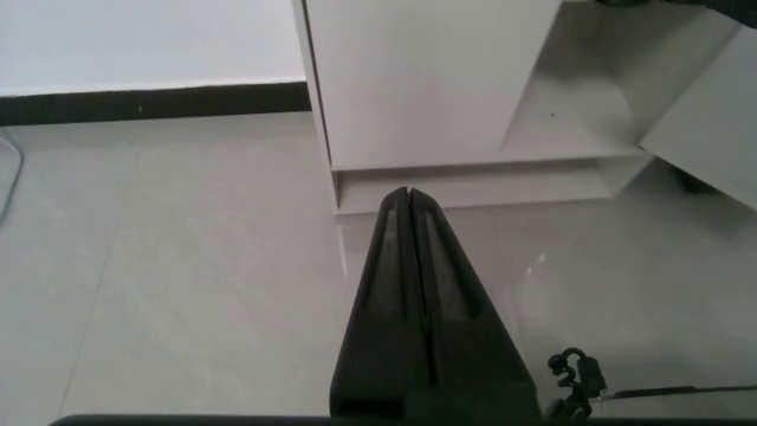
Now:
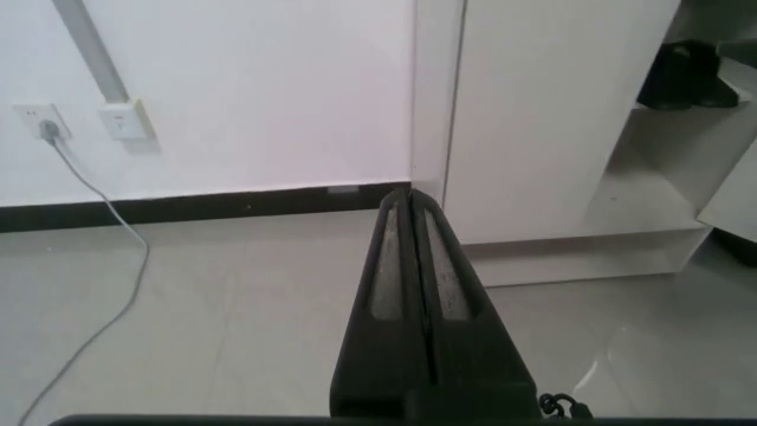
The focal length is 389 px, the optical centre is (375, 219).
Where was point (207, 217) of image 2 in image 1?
[91, 120]
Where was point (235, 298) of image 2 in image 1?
[119, 219]
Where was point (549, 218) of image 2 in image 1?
[458, 141]
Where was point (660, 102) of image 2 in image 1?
out of view
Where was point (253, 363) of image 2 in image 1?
[132, 292]
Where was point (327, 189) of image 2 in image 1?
[226, 89]
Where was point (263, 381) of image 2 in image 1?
[141, 311]
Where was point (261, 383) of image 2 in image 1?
[139, 313]
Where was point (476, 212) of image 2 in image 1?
[365, 134]
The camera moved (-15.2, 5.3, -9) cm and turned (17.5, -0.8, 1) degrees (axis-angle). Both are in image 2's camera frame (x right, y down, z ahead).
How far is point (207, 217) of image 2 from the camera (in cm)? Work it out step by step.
In image 1: (91, 120)
Lens distortion: small
Without the rotation = (91, 120) rotated by (-17.5, 0.8, -1) degrees = (106, 246)
Parallax in x = 106 - 207 = -101 px
Pixels from centre = 106 - 375 = -269 px
Depth = (focal length × move right - pixels from centre × move ahead) / parallax = (389 × (-15.2) - (-269) × (-9)) / (-101) = (-5912.8 - 2421) / (-101) = -8333.8 / (-101) = 82.5 cm
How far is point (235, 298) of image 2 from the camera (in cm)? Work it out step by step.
In image 1: (119, 219)
Lens distortion: small
Without the rotation = (119, 219) rotated by (-17.5, 0.8, -1) degrees = (115, 346)
Parallax in x = 115 - 235 = -120 px
Pixels from centre = 115 - 375 = -260 px
Depth = (focal length × move right - pixels from centre × move ahead) / parallax = (389 × (-15.2) - (-260) × (-9)) / (-120) = (-5912.8 - 2340) / (-120) = -8252.8 / (-120) = 68.8 cm
